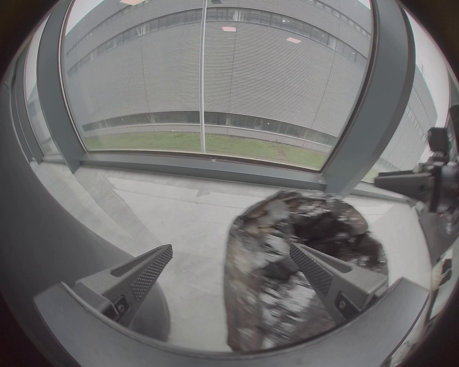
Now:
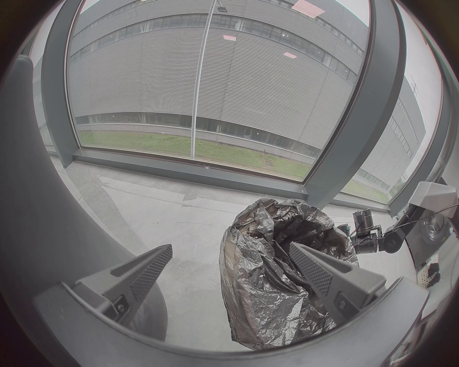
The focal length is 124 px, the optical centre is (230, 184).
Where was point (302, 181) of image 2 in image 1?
[318, 170]
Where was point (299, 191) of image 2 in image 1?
[316, 181]
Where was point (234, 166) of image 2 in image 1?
[242, 157]
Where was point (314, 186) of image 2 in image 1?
[332, 175]
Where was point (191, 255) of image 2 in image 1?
[196, 257]
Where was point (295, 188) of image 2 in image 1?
[311, 178]
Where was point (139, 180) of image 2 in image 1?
[143, 179]
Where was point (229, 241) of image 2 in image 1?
moved
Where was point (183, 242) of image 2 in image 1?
[187, 243]
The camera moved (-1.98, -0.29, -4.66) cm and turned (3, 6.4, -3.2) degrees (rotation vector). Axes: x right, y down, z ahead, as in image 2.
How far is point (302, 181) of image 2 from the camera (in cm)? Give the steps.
In image 1: (318, 170)
Lens distortion: too large to triangulate
Estimated depth: about 58.7 cm
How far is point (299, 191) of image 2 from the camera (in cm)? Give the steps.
In image 1: (316, 181)
Lens distortion: too large to triangulate
Estimated depth: about 54.9 cm
